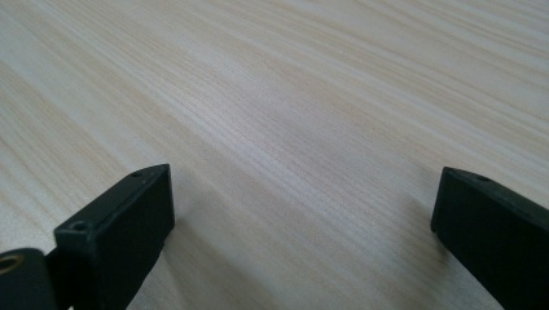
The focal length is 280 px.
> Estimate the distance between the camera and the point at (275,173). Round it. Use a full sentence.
The camera is separated from the point at (275,173) by 11 centimeters.
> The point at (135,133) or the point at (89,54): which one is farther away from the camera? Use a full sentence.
Out of the point at (135,133) and the point at (89,54), the one further from the camera is the point at (89,54).
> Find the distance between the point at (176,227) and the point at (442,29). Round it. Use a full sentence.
From the point at (176,227) to the point at (442,29) it is 16 centimeters.
